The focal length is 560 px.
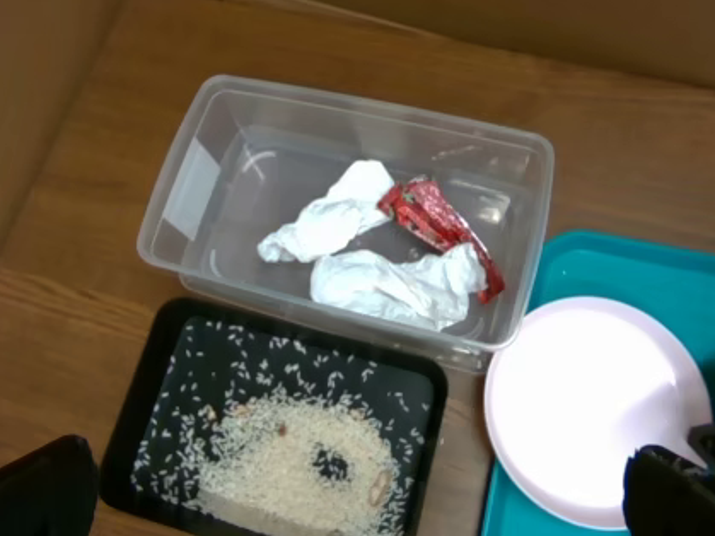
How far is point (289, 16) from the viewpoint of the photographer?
2.121 feet

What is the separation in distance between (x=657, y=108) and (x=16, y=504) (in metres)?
0.638

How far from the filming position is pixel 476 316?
0.506 metres

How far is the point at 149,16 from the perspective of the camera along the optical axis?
2.192ft

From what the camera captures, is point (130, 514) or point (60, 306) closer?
point (130, 514)

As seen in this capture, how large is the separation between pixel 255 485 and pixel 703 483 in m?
0.461

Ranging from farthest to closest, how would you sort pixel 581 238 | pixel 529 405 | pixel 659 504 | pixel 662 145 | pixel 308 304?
pixel 662 145 > pixel 581 238 > pixel 529 405 > pixel 308 304 > pixel 659 504

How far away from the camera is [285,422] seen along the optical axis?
0.501 meters

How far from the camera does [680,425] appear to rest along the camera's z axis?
0.465 m

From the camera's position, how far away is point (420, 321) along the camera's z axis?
1.628 feet

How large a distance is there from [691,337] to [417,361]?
0.811 ft

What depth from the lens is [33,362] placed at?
1.780 ft

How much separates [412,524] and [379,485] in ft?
0.148

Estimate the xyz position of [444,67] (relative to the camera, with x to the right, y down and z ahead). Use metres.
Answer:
(0.095, -0.219, 0.605)

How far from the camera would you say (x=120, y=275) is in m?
0.562

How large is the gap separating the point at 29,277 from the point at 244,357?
0.813 ft

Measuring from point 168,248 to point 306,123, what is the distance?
173 mm

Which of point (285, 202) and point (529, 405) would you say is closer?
point (529, 405)

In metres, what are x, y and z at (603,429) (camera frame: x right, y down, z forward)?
(0.211, 0.138, 0.470)

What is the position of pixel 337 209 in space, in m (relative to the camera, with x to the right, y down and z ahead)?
(-0.019, -0.055, 0.522)

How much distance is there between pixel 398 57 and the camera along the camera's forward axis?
61.4cm

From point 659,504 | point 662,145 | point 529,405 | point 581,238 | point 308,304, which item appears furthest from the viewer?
point 662,145

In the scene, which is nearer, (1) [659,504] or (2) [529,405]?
(1) [659,504]
